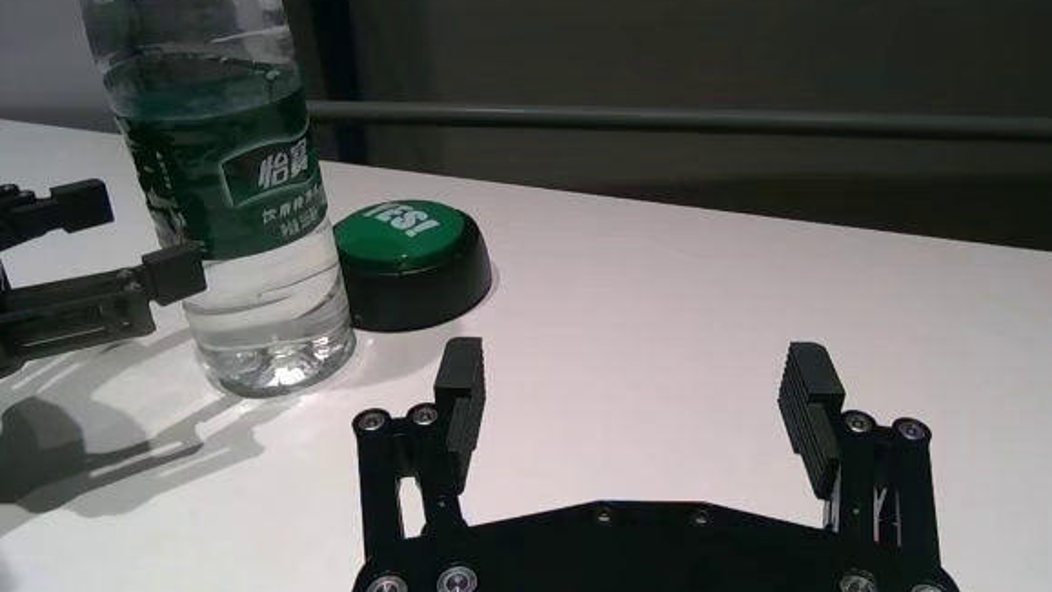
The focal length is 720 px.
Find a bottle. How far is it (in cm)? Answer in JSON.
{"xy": [188, 31], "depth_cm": 22.7}
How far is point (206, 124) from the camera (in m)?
0.241
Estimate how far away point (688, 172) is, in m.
0.975
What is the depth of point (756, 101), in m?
0.903
